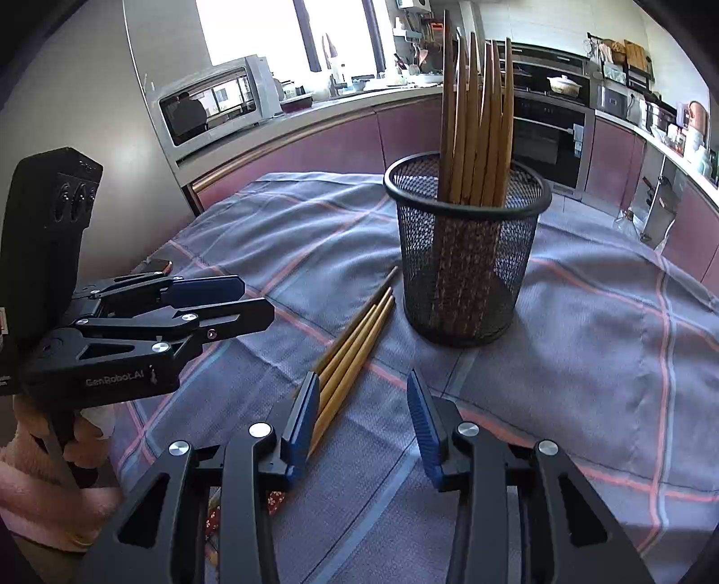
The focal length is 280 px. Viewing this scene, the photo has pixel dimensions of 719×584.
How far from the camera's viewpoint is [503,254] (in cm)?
11.6

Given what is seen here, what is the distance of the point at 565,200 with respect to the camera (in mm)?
1585

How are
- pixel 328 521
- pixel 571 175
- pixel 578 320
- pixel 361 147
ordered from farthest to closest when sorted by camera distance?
pixel 571 175 → pixel 361 147 → pixel 578 320 → pixel 328 521

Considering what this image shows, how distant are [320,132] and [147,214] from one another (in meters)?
0.560

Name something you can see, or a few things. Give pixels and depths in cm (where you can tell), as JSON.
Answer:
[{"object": "grey-blue checked cloth", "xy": [629, 323]}, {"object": "microwave", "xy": [211, 108], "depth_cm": 55.6}, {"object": "black mesh cup", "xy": [465, 260]}]

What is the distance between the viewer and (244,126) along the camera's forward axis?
25.95 inches

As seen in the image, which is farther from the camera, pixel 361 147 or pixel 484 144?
pixel 361 147

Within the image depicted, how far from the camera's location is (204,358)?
7.74 inches

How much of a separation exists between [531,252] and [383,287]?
0.140 m

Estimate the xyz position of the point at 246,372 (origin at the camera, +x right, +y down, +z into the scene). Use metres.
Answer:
(-0.082, 0.044, 0.182)

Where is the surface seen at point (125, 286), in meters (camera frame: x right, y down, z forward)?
(-0.159, -0.017, 0.135)

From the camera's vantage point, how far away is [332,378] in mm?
163

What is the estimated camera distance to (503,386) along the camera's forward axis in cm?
14.2

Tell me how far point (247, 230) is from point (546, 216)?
0.352m

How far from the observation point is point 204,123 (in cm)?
57.2

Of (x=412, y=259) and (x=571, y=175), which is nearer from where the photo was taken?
(x=412, y=259)

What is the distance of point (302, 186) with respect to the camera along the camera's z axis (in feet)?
1.235

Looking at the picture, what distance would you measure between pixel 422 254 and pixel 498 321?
2.63 inches
